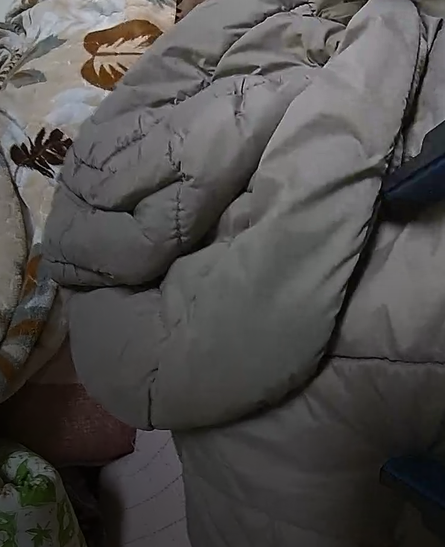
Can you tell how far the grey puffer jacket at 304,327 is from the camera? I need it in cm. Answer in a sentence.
The grey puffer jacket at 304,327 has a depth from the camera of 10.6 centimeters.
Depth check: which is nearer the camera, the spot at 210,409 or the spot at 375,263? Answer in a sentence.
Of the spot at 210,409 and the spot at 375,263, the one in front from the camera's view is the spot at 375,263.
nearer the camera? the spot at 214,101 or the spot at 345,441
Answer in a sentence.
From the camera's viewpoint, the closer of the spot at 214,101 and the spot at 345,441 is the spot at 345,441.
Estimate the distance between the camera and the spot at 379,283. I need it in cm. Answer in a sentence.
The z-distance from the camera to the spot at 379,283 is 10.0 centimeters.
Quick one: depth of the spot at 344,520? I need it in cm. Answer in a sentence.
Along the camera's viewing axis, the spot at 344,520 is 10.0 centimeters out.
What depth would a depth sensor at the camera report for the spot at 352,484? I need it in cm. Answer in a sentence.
The depth of the spot at 352,484 is 9.9 centimeters.
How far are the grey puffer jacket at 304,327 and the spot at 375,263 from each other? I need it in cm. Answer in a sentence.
The distance from the grey puffer jacket at 304,327 to the spot at 375,263 is 2.9 centimeters.
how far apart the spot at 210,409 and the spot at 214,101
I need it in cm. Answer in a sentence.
Going straight from the spot at 210,409 to the spot at 214,101 covers 12.4 centimeters.
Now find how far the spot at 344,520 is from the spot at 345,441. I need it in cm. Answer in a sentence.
The real-world distance between the spot at 345,441 and the spot at 344,520 is approximately 3.1 centimeters.
